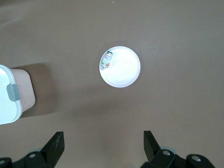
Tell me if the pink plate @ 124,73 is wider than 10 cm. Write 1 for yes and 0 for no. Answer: 1
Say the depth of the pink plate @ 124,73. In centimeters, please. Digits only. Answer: 62.3
